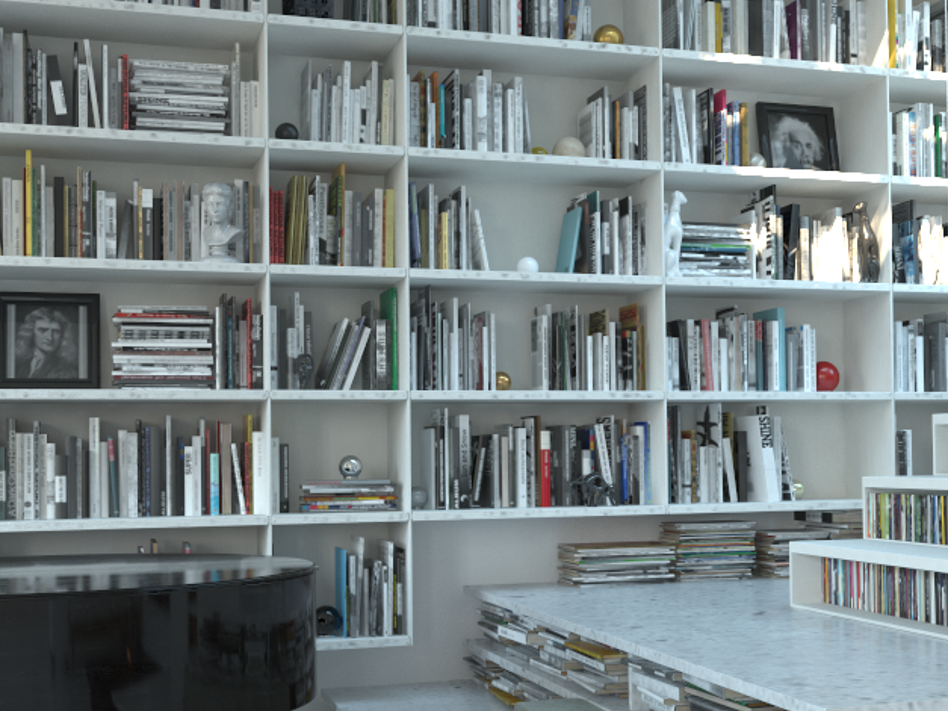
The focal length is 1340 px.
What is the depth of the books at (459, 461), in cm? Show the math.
Opposite edges: (460, 414), (460, 508)
Physical size ≈ 30.0 cm
Size in the image = 508 - 414 = 94 px
Distance = focal length * physical size / size in the image = 1340 * 30.0 / 94 = 427.7 cm
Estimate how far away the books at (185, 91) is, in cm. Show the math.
Opposite edges: (137, 90), (225, 91)
Physical size ≈ 26.5 cm
Size in the image = sqrt((225 - 137)^2 + (91 - 90)^2) = 88 px
Distance = focal length * physical size / size in the image = 1340 * 26.5 / 88 = 403.5 cm
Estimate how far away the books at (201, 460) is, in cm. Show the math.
Opposite edges: (201, 417), (201, 514)
Physical size ≈ 29.2 cm
Size in the image = 514 - 417 = 97 px
Distance = focal length * physical size / size in the image = 1340 * 29.2 / 97 = 403.4 cm
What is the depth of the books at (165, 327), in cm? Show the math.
Opposite edges: (118, 327), (212, 327)
Physical size ≈ 28.3 cm
Size in the image = 212 - 118 = 94 px
Distance = focal length * physical size / size in the image = 1340 * 28.3 / 94 = 403.4 cm
